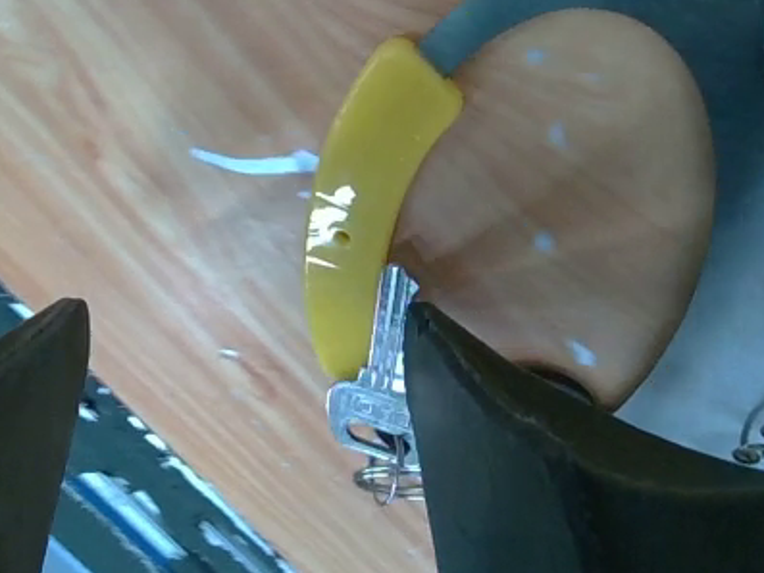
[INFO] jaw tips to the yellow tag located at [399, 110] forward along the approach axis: 1.5 cm
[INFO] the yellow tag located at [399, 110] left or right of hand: Right
